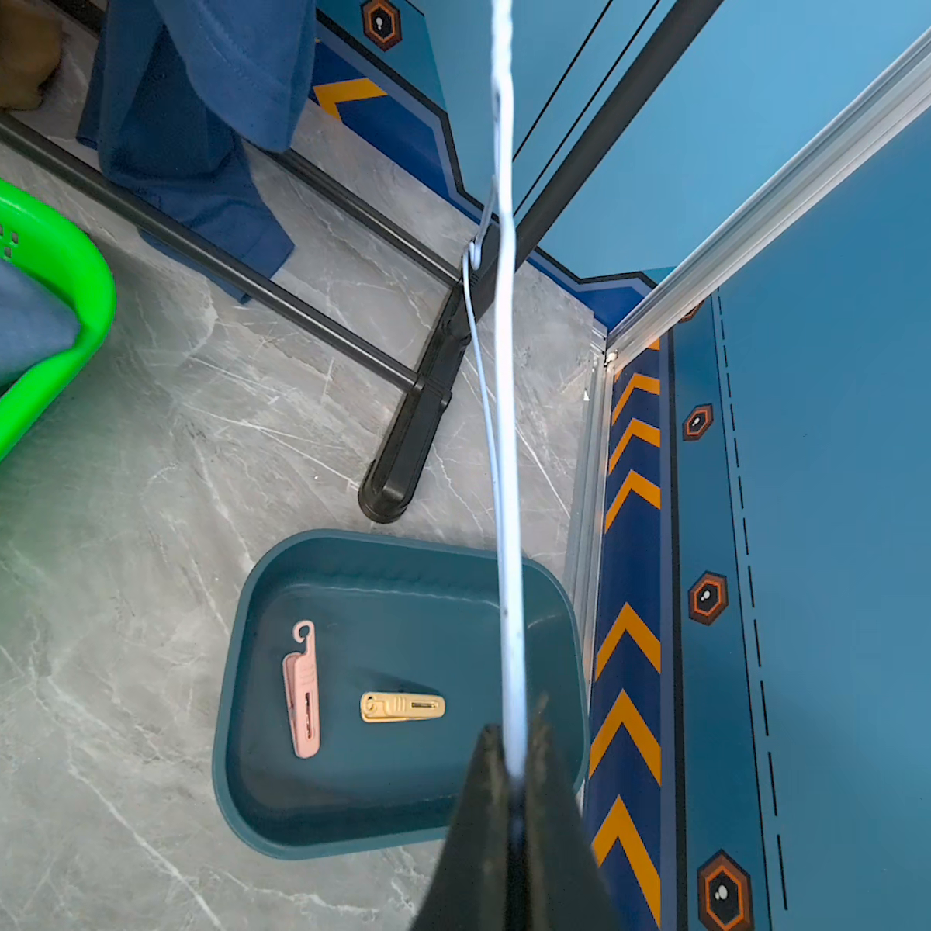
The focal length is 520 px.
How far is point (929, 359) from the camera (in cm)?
38.7
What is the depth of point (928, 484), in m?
0.351
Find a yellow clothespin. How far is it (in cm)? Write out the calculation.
Location: (402, 706)
Opposite edges: (361, 707), (445, 707)
Size in pixels = 445 − 361 = 84 px
Physical size ≈ 5.9 cm
Depth = focal length × physical size ÷ size in pixels = 520 × 5.9 ÷ 84 = 36.5 cm
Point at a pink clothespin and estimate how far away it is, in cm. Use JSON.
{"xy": [303, 694], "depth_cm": 32.7}
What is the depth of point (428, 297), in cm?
58.0
